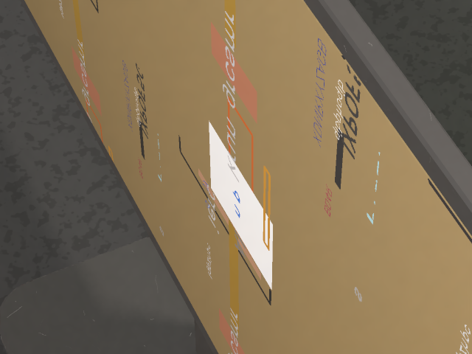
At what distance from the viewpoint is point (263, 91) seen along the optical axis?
0.53 m

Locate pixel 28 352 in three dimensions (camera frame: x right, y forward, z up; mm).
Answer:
(-111, 823, -93)

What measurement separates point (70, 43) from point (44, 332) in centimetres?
15.7

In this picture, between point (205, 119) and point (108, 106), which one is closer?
point (205, 119)

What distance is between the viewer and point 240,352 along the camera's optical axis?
68.6 centimetres

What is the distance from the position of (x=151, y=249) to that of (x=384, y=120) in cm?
44.6

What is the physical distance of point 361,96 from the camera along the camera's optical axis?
442mm

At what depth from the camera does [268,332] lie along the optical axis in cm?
63.0

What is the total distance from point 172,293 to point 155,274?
1.6 centimetres

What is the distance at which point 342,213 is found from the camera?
0.49 m

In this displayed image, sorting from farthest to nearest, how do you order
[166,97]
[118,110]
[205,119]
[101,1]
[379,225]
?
[118,110] > [101,1] > [166,97] > [205,119] > [379,225]

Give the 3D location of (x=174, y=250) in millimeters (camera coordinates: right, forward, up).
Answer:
(-30, 740, -35)

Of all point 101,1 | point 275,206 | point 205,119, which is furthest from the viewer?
point 101,1

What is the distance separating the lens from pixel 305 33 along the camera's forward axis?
18.39 inches

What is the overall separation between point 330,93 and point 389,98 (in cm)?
4.3

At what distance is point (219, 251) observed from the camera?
659mm

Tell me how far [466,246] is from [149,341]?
43.7 cm

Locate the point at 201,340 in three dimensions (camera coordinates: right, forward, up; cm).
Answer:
(-1.8, 80.0, -8.5)

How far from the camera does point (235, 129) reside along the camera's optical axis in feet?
1.88

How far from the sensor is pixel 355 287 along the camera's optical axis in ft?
1.66

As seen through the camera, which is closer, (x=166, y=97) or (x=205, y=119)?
(x=205, y=119)

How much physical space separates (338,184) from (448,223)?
0.08 meters
